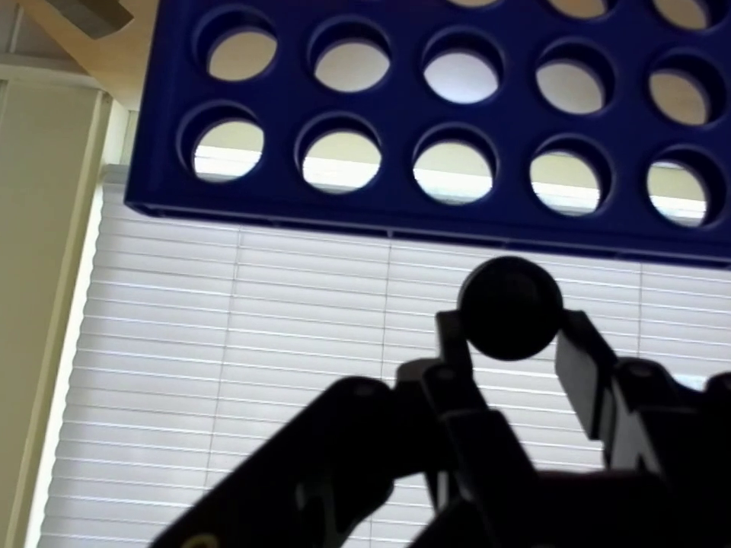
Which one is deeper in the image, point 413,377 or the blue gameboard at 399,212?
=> the blue gameboard at 399,212
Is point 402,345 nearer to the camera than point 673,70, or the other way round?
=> point 673,70
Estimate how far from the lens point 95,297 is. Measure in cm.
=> 71 cm
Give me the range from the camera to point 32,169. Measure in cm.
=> 73 cm
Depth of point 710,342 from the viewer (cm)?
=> 69 cm
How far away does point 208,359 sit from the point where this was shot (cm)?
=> 70 cm
